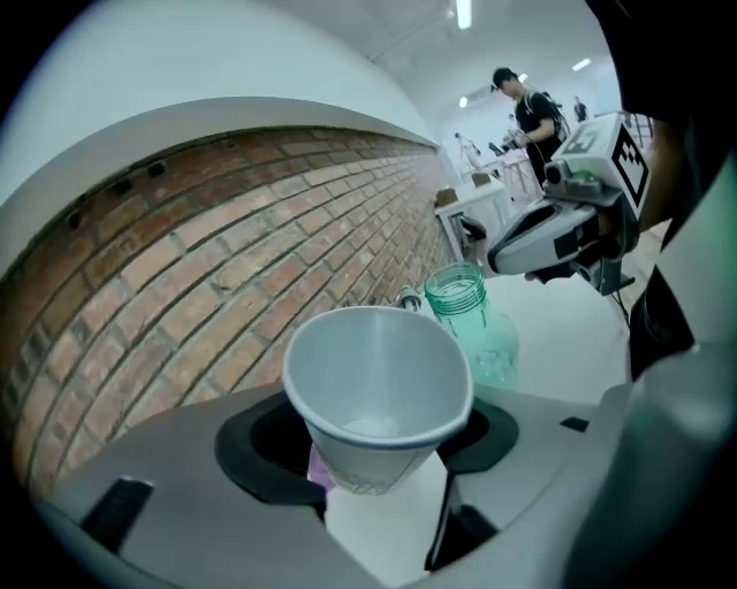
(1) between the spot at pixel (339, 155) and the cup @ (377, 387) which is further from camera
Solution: Of the spot at pixel (339, 155) and the cup @ (377, 387), the one farther from the camera is the spot at pixel (339, 155).
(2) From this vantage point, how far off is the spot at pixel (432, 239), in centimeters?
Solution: The spot at pixel (432, 239) is at a depth of 115.0 cm.
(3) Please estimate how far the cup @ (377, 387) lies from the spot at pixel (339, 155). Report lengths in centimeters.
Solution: The 3D distance between the cup @ (377, 387) and the spot at pixel (339, 155) comes to 75.9 cm.
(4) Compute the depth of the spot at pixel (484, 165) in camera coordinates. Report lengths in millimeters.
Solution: Looking through the camera, the spot at pixel (484, 165) is about 2945 mm away.
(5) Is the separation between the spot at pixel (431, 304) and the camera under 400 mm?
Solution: Yes
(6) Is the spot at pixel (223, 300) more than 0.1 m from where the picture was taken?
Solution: Yes
